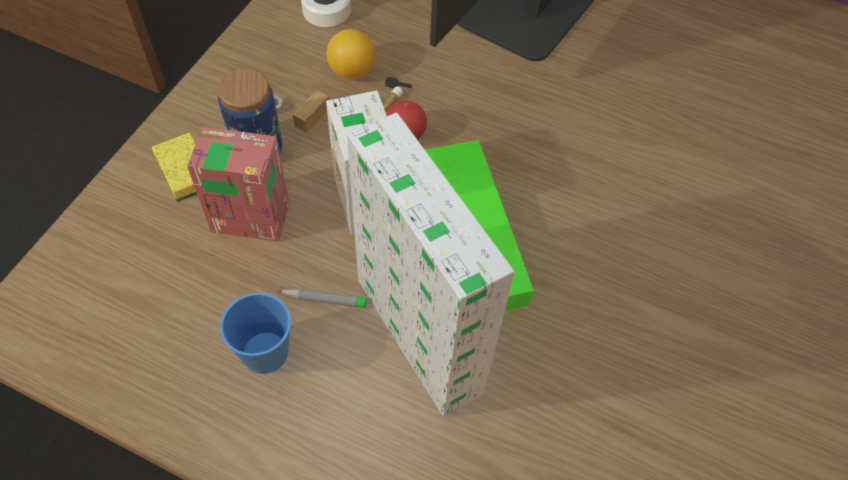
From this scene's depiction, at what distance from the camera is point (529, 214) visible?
3.639 feet

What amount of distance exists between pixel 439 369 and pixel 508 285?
17.9cm

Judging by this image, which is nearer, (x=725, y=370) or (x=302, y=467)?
(x=302, y=467)

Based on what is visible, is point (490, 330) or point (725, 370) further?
point (725, 370)

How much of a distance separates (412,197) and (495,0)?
686mm

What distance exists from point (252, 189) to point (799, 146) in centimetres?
80.1

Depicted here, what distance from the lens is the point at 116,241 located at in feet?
3.497

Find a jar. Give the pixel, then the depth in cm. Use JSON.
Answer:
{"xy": [248, 104], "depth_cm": 103.1}

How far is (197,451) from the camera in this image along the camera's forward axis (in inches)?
36.21

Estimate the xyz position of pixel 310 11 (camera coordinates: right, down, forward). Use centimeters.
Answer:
(-18.0, -36.3, 126.9)

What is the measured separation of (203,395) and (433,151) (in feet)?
1.455

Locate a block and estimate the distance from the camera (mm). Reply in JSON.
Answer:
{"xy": [311, 111], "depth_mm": 1161}

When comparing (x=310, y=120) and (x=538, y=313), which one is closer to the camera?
(x=538, y=313)

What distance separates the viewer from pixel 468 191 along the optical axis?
107.7 centimetres

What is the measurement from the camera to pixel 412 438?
935 millimetres

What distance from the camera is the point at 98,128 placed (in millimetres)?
2257

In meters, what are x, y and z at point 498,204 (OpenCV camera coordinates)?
(0.100, -0.047, 1.067)

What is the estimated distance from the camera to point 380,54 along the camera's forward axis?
4.146ft

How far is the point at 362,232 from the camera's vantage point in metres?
0.910
